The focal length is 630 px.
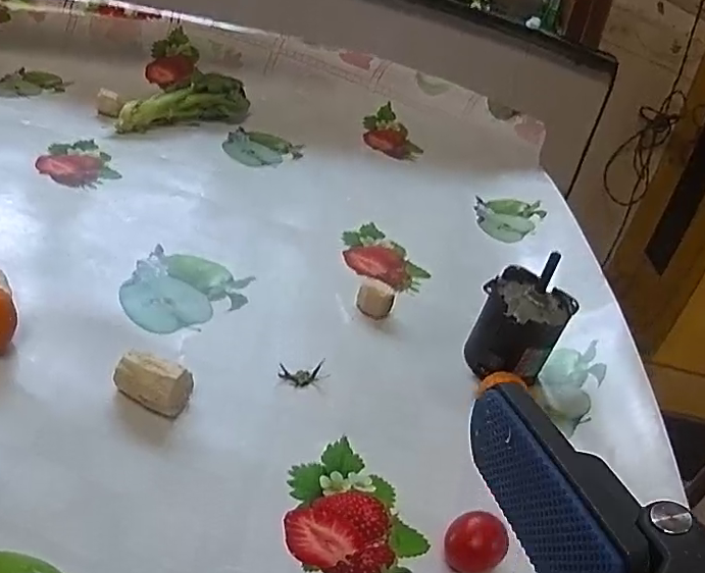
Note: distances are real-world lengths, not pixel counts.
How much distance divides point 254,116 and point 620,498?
2.129 feet

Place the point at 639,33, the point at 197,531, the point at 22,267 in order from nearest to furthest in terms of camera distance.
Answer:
the point at 197,531
the point at 22,267
the point at 639,33

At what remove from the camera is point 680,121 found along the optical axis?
1.399 m

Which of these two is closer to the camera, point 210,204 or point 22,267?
point 22,267

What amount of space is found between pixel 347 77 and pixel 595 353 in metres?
0.445

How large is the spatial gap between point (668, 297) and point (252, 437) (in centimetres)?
132.2

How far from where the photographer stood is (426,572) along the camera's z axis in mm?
289

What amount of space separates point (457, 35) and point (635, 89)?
47.2 centimetres

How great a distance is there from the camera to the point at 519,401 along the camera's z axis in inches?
4.25

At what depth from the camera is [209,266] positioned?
1.420 feet

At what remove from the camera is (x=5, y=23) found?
2.077 feet

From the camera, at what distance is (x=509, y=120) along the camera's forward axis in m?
0.765

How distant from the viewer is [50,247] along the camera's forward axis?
389mm

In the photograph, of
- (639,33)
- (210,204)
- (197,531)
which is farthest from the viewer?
(639,33)

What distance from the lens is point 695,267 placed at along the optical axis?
129.4 centimetres

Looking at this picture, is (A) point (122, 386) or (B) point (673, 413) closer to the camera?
(A) point (122, 386)

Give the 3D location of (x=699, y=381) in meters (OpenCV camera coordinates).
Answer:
(0.886, 0.260, 1.402)

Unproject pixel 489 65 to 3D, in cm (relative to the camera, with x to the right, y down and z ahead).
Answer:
(33.5, -49.6, 138.1)

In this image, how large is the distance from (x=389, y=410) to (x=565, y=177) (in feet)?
4.281

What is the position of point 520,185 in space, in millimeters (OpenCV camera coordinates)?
(199, -111, 708)

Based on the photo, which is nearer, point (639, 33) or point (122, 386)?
point (122, 386)

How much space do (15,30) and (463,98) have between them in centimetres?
56.2

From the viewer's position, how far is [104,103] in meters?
0.571
